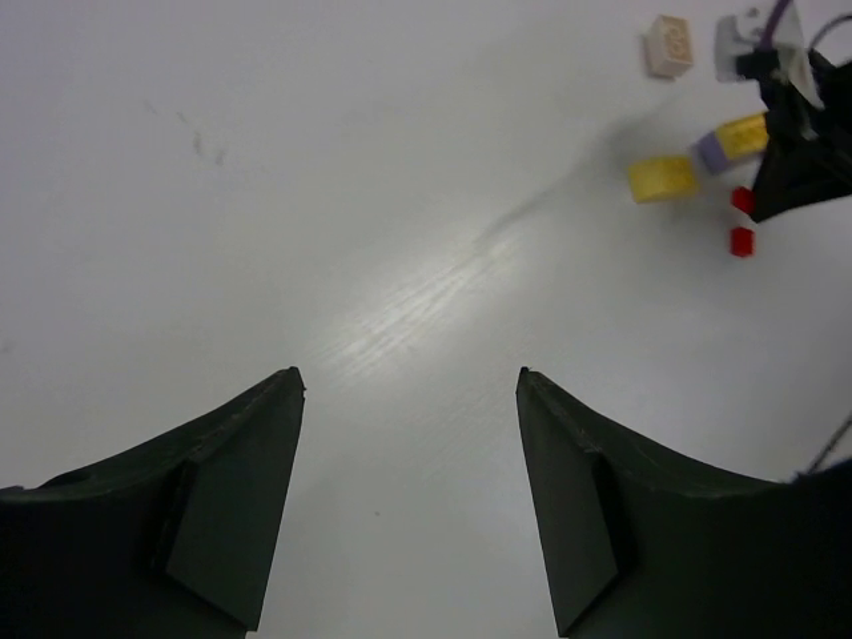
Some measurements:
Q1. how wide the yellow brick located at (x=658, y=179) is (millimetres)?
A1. 34 mm

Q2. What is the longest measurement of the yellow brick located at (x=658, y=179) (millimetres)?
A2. 55 mm end to end.

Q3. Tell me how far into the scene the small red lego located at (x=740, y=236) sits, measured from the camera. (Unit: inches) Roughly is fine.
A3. Depth: 18 in.

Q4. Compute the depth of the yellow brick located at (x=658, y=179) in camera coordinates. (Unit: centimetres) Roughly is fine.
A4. The depth is 43 cm.

